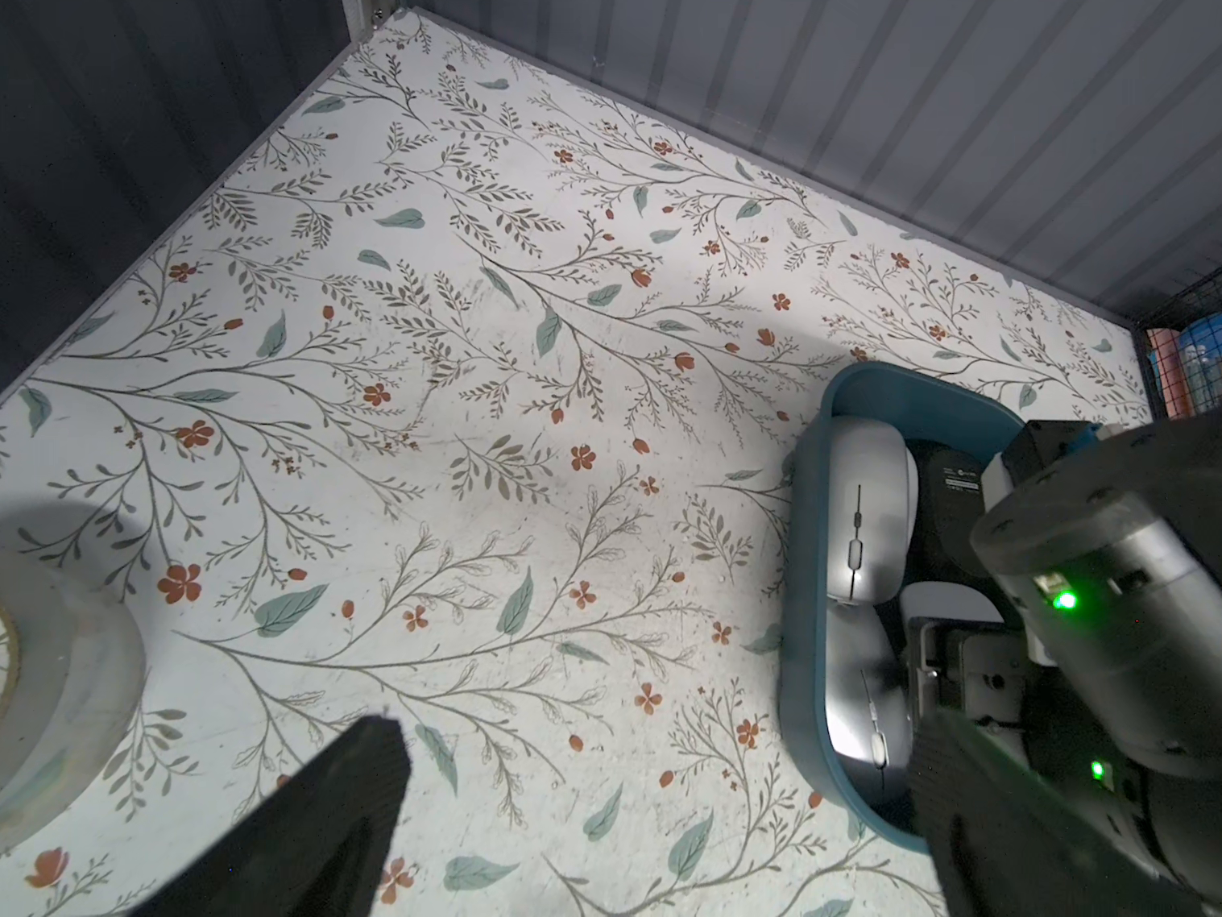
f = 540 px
the white mouse at (870, 458) width (real) = 50 millimeters
more distant: the white mouse at (870, 458) or the tape roll = the white mouse
the white mouse at (870, 458) actual length = 105 millimeters
the silver mouse at (864, 686) depth estimate = 293 millimeters
